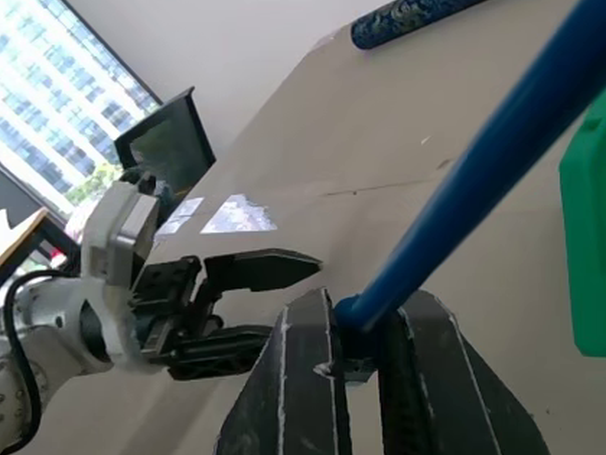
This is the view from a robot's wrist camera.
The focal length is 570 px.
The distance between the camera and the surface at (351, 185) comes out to 47.2 cm.
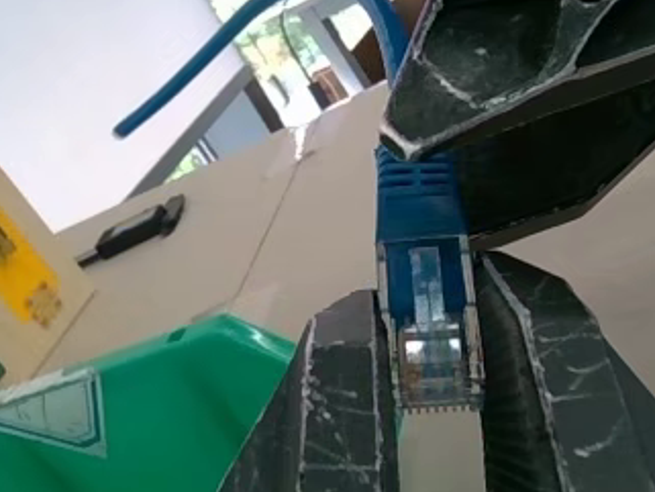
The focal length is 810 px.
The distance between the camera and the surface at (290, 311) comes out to 43.2 cm.
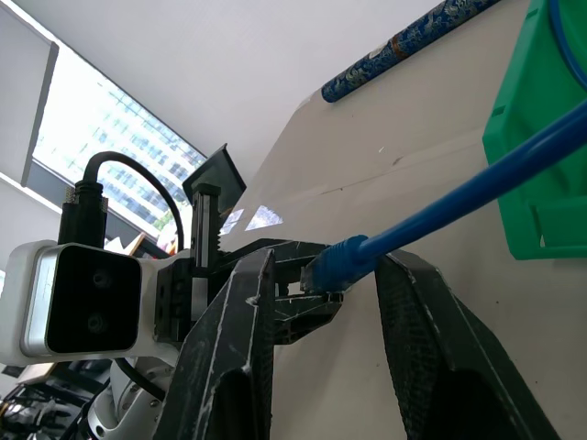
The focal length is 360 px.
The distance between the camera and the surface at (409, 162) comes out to 37.4 cm.
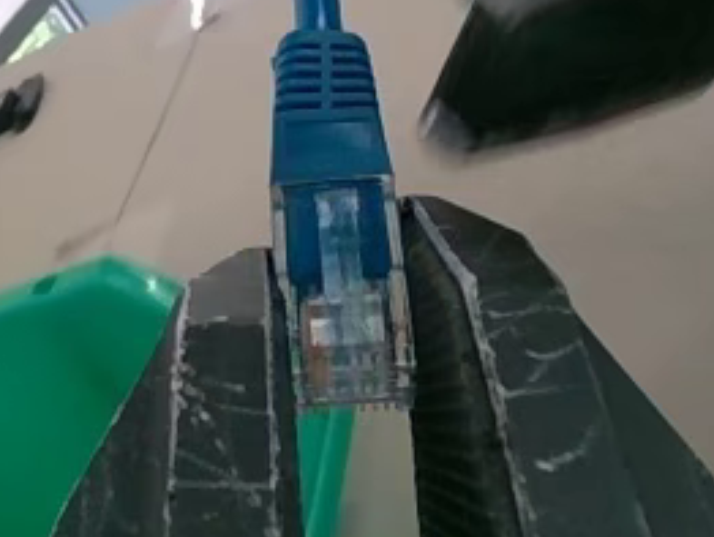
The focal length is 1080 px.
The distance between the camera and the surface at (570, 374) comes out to 7.1 cm.
